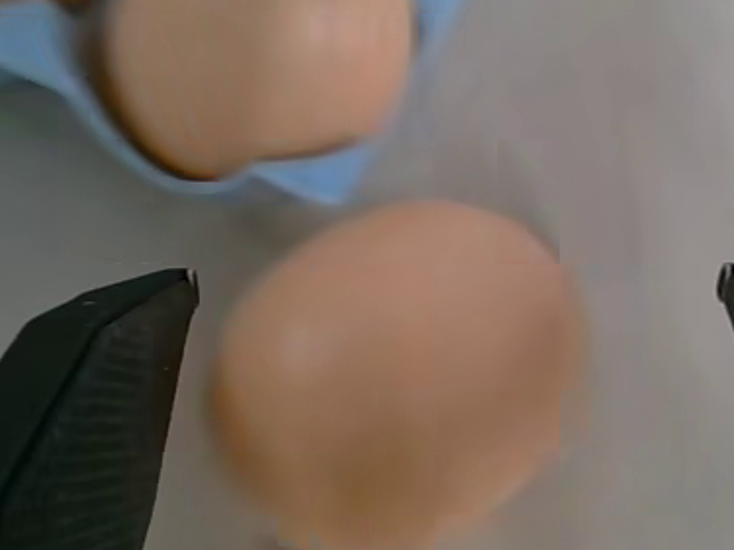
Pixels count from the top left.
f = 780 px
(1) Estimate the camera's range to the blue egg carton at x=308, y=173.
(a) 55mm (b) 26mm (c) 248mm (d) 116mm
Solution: d
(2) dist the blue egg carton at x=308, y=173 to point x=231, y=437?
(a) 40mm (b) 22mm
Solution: a
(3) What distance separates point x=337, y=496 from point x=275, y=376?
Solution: 17mm.
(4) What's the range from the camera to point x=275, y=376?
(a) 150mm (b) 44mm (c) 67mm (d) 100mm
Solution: d
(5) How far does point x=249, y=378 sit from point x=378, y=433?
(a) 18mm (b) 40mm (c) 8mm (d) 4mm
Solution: a
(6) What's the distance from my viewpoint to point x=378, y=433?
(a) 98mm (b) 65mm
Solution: a
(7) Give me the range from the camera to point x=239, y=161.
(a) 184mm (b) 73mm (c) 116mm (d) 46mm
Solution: c
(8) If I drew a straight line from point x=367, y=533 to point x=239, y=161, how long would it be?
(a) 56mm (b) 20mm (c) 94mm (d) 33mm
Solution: a
